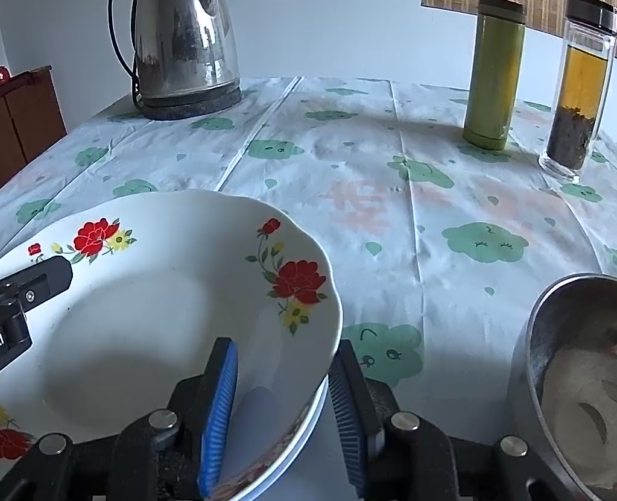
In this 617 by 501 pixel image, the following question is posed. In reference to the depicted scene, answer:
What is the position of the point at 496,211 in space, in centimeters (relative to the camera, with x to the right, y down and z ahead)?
(16.5, -3.4, 29.5)

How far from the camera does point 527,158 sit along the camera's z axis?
38.9 centimetres

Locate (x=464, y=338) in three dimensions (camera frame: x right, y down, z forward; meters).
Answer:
(0.090, 0.050, 0.196)

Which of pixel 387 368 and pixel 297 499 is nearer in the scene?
pixel 297 499

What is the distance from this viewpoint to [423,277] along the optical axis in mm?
234

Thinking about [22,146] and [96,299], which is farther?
[22,146]

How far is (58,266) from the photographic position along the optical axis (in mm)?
156

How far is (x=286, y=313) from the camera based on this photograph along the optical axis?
0.14 m

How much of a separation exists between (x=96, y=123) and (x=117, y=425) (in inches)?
20.94

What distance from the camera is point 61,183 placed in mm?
349

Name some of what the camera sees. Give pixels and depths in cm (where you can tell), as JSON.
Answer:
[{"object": "steel kettle", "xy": [182, 38], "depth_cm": 43.4}, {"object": "green flask", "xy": [496, 71], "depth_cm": 35.0}, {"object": "glass tea bottle", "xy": [580, 86]}]

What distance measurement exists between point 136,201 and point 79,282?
0.06 metres

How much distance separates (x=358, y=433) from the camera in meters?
0.07

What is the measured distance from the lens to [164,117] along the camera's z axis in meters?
0.48

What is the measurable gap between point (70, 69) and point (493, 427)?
247.5 cm

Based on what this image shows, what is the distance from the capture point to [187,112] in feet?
1.56

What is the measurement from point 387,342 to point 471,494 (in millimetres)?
132

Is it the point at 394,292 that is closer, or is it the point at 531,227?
the point at 394,292
